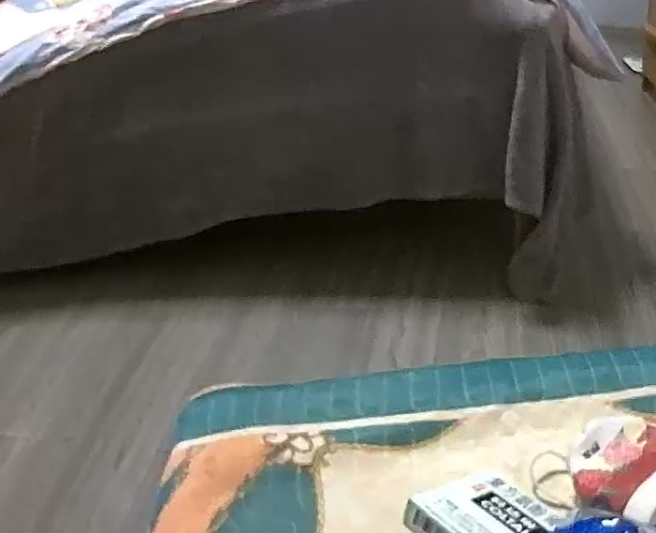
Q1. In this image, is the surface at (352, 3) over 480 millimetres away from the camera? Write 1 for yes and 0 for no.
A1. 1

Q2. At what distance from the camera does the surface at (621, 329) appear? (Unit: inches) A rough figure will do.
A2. 30 inches

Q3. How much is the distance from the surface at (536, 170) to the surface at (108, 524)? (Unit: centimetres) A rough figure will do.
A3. 74 centimetres

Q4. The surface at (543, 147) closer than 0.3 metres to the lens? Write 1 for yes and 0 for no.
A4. 0

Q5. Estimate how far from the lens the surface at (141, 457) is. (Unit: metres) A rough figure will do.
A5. 0.73 metres

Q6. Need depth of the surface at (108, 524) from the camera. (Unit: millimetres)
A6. 644 millimetres

